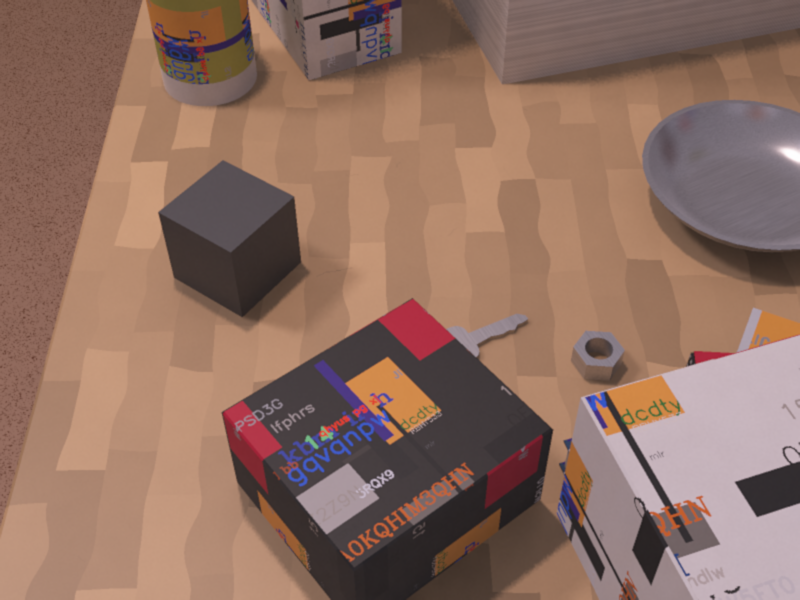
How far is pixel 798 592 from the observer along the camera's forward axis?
26.1cm

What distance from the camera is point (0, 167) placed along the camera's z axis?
5.346 ft

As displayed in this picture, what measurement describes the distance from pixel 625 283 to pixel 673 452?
0.718 feet

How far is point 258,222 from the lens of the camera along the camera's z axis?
46.6cm

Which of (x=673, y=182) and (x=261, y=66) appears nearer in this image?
(x=673, y=182)

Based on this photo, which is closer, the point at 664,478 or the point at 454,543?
the point at 664,478

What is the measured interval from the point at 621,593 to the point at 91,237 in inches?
12.76

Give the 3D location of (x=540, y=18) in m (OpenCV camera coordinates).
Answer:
(0.076, -0.152, 0.574)

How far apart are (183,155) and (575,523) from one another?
319 millimetres

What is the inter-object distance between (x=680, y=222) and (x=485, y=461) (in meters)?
0.209

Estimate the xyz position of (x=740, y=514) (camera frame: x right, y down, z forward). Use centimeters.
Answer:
(8.8, 5.6, 27.5)

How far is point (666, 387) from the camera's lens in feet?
0.992

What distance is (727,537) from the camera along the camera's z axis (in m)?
0.271

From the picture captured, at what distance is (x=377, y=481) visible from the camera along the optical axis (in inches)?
14.55

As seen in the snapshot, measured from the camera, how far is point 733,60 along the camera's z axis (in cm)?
61.4

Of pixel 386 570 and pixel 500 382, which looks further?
pixel 500 382

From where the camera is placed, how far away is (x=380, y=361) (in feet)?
1.328
